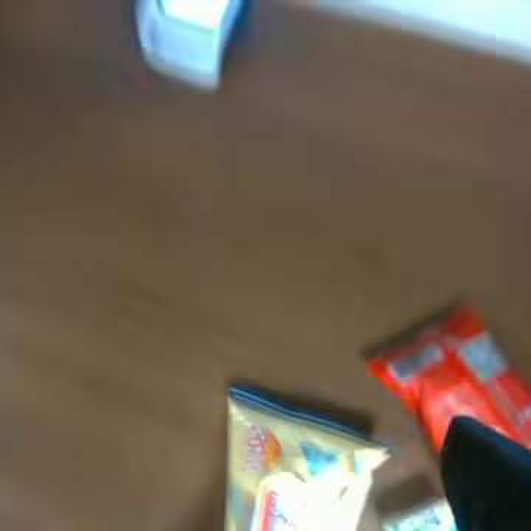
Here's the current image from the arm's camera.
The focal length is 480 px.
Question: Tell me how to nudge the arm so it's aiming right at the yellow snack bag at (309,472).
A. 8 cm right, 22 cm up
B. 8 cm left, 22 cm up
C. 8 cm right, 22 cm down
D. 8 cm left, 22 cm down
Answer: C

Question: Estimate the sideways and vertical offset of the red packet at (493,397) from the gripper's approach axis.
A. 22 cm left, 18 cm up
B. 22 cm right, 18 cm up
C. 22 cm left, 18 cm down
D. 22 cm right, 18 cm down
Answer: D

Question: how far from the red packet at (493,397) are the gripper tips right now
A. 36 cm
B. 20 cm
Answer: A

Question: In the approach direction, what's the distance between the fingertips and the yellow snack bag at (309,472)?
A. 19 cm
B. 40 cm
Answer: A

